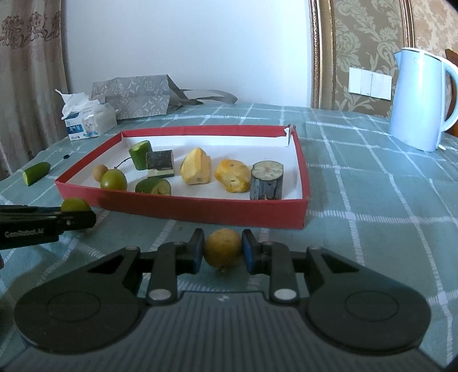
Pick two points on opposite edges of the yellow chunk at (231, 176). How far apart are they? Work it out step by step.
True span ≈ 3.9 cm
Endpoints: (230, 192), (234, 160)
Span in pixels = sqrt((234 - 230)^2 + (192 - 160)^2) = 32 px
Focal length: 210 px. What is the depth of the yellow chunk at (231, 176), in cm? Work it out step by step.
Distance = focal length * true span / span in pixels = 210 * 3.9 / 32 = 25.6 cm
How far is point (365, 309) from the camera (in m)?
0.04
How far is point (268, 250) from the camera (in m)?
0.10
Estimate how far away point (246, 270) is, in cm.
15.5
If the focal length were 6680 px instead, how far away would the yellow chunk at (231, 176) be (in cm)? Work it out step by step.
Distance = focal length * true span / span in pixels = 6680 * 3.9 / 32 = 814.1 cm
